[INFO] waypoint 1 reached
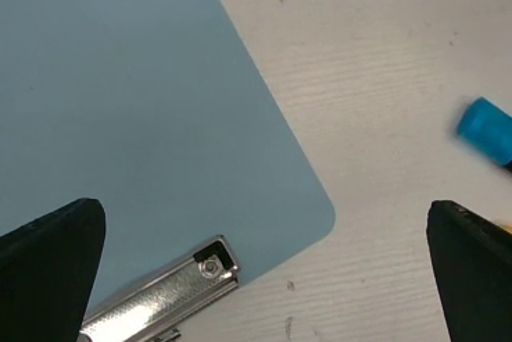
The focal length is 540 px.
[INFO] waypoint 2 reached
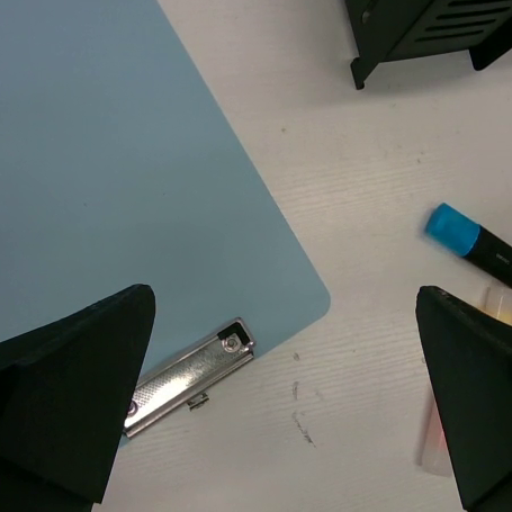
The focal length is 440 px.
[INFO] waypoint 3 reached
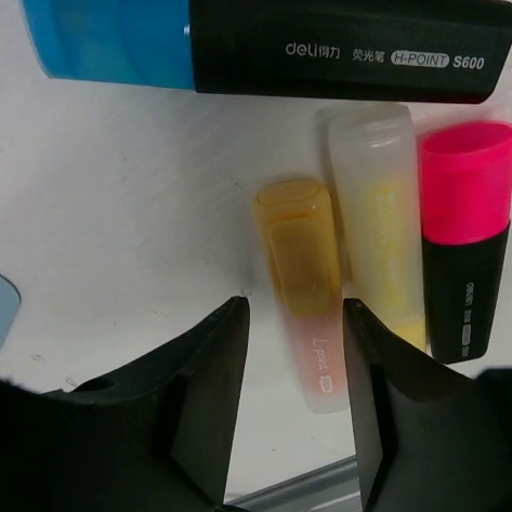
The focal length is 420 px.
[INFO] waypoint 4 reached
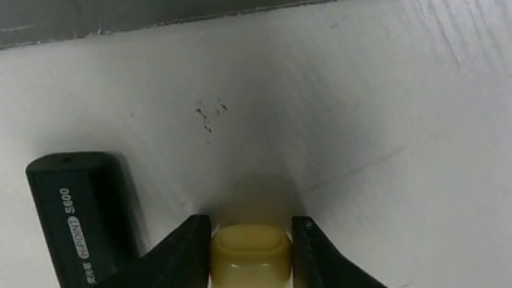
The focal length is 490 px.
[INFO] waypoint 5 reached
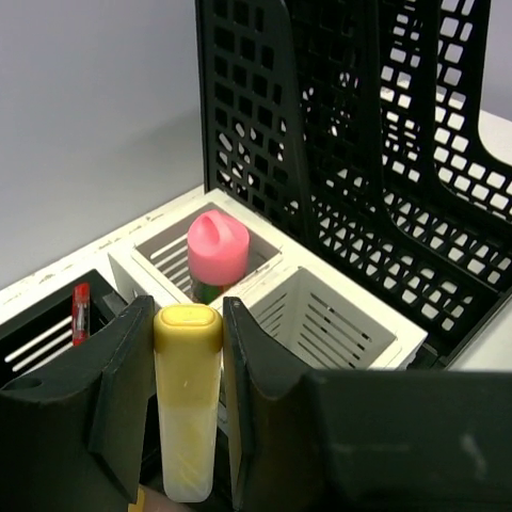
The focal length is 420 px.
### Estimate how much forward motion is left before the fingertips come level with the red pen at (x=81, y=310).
In the gripper's forward direction, the gap from the tips to the red pen at (x=81, y=310) measures 2.4 in.

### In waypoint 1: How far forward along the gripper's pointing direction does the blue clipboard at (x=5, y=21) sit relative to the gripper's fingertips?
Along the tool axis, the blue clipboard at (x=5, y=21) sits beyond the tool tip by 5.5 in.

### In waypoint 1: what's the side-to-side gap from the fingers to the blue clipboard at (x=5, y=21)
The left/right displacement of the blue clipboard at (x=5, y=21) relative to the tool tip is 5.2 in left.

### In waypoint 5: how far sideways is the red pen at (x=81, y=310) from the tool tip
With respect to the gripper tips, the lateral displacement of the red pen at (x=81, y=310) is 2.8 in left.

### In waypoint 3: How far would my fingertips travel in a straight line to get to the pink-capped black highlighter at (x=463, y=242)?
Distance from the fingertips to the pink-capped black highlighter at (x=463, y=242): 2.4 in.

